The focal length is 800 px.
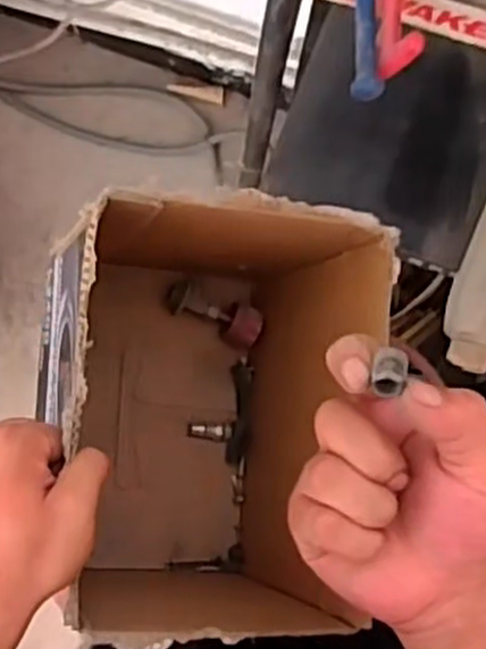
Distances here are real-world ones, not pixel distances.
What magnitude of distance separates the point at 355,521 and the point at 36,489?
158mm

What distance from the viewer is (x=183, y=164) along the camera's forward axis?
1.433 m

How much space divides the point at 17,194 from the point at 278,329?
93.7 centimetres

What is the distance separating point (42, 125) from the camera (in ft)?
4.693

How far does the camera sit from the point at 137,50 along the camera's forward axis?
56.27 inches

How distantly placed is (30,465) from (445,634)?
0.710 ft

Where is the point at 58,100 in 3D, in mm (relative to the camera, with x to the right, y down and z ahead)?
(-326, -384, 1433)

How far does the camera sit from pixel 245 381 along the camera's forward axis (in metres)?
0.670

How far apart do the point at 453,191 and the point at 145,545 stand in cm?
53.2

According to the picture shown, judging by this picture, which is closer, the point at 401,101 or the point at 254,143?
the point at 254,143

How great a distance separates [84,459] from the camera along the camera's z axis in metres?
0.425

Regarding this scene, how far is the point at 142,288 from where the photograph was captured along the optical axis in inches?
25.32

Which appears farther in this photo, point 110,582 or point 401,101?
point 401,101

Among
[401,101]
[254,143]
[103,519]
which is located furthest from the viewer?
[401,101]

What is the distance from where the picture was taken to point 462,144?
0.948 metres

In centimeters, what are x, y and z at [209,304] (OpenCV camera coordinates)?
(-2.9, -1.4, 65.4)

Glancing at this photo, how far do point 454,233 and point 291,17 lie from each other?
0.366 m

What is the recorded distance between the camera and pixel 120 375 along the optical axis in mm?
636

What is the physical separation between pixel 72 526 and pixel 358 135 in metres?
0.668

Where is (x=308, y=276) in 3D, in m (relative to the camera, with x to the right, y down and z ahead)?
(0.044, -0.032, 0.612)

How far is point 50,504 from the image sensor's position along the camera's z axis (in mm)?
396

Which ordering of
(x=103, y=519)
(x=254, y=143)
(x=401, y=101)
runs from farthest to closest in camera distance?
(x=401, y=101) → (x=254, y=143) → (x=103, y=519)

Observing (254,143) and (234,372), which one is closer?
(234,372)
